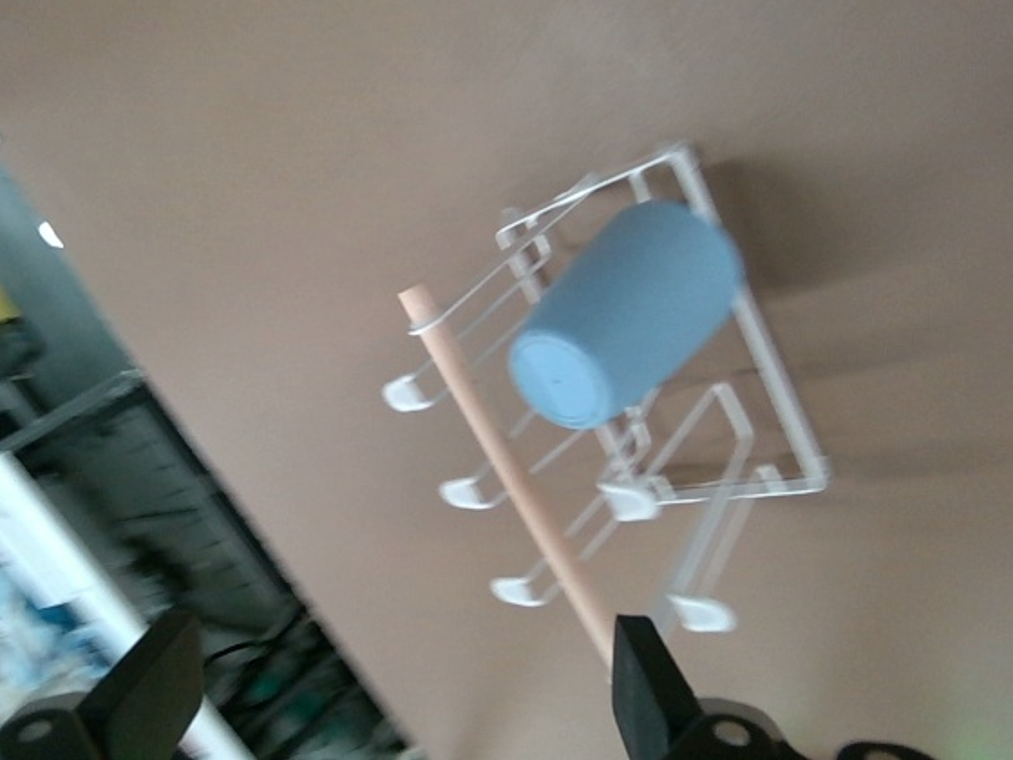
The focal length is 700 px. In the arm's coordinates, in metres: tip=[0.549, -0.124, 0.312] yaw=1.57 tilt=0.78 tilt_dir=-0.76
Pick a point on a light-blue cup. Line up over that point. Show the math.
Light-blue cup: at (644, 297)
Spot straight below the gripper: (714, 269)
Offset right in the image ~ -0.017 m
Offset up in the image ~ 0.001 m
Image right, in the arm's axes = (cos(yaw), sin(yaw)) = (cos(1.57), sin(1.57)) = (0.001, 1.000)
Image up, in the arm's axes = (-sin(yaw), cos(yaw)) = (-1.000, 0.001)
Move = offset right * image right + offset up * image up = -0.017 * (0.001, 1.000) + 0.001 * (-1.000, 0.001) = (-0.001, -0.017) m
New position = tip + move = (0.549, -0.124) + (-0.001, -0.017) = (0.548, -0.141) m
Distance to move = sqrt((-0.001)**2 + (-0.017)**2) = 0.017 m
Lined up before the move (within 0.02 m)? 0.017 < 0.02, so yes
